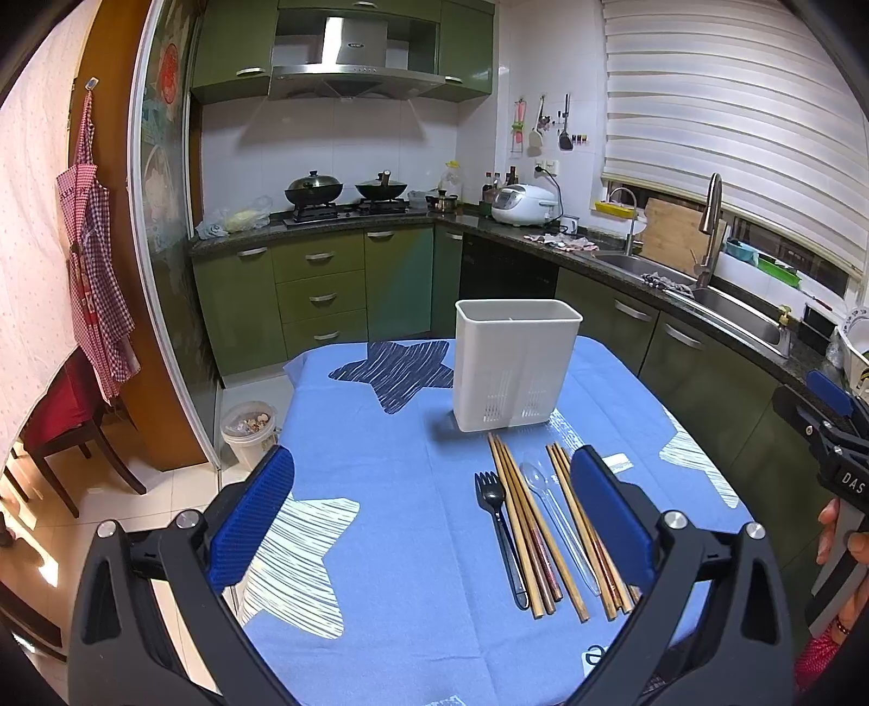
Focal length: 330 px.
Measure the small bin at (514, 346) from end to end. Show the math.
Physical size ≈ 16.2 cm
Edges: (517, 300), (517, 425)
Apparent size = 425 - 300 = 125 px
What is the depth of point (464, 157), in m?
2.028
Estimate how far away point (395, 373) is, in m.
0.530
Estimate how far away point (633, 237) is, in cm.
116.1
